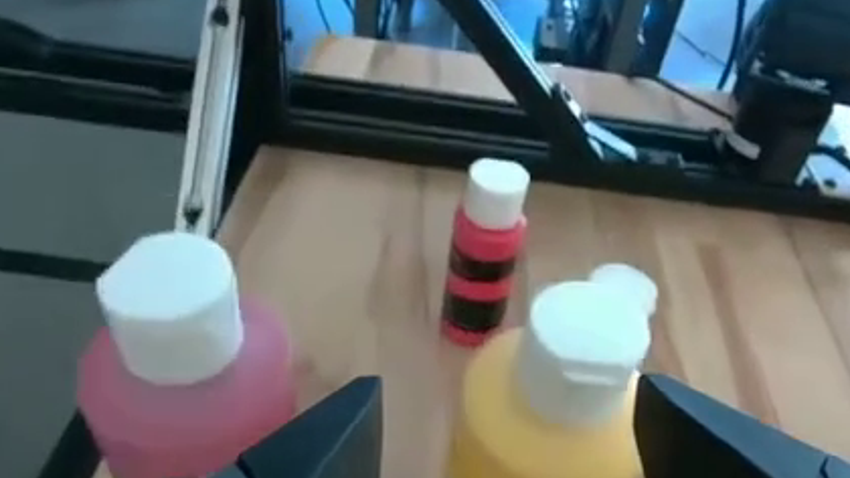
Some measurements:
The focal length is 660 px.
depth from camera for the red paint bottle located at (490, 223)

29.6 cm

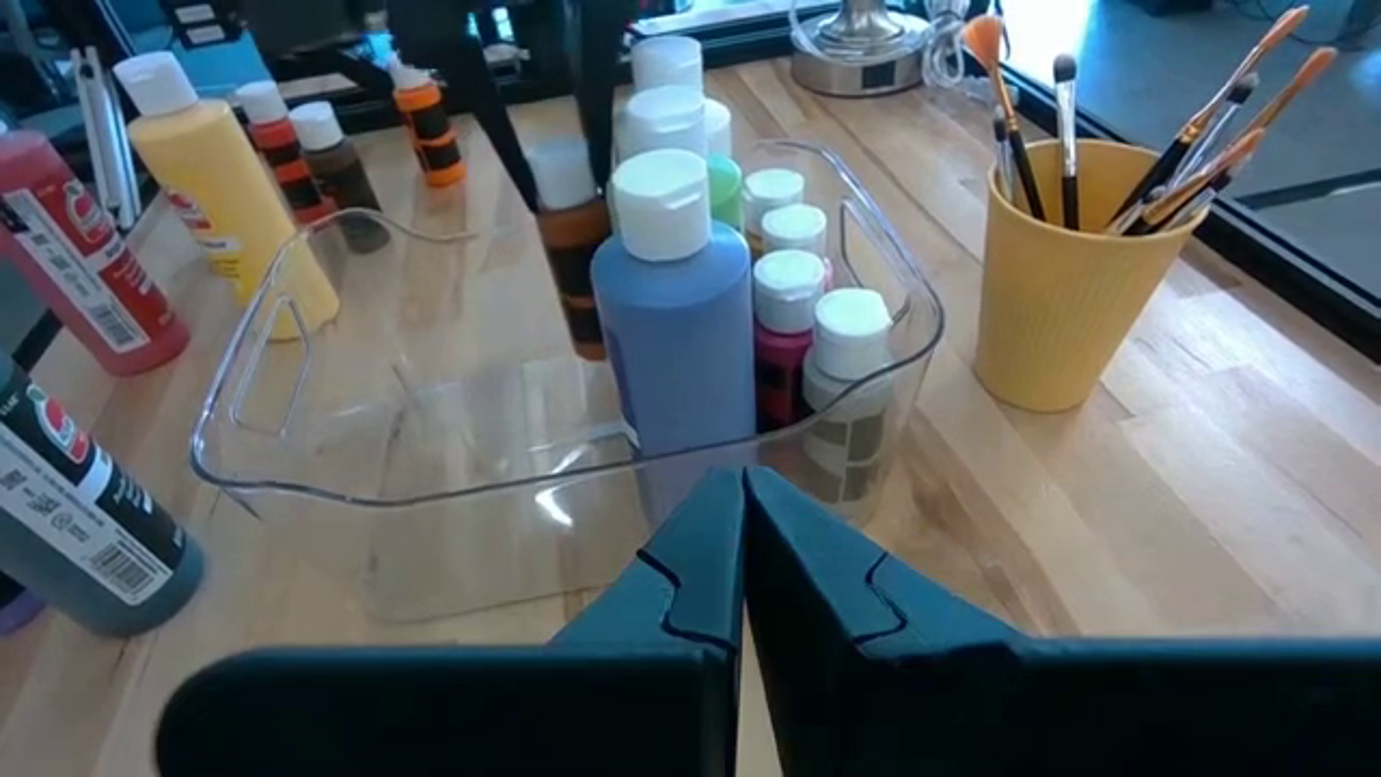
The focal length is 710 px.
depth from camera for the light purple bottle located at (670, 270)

20.6 cm

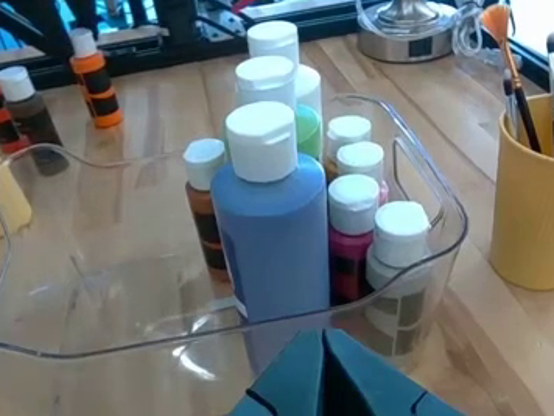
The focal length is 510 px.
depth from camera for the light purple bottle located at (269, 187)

20.6 cm

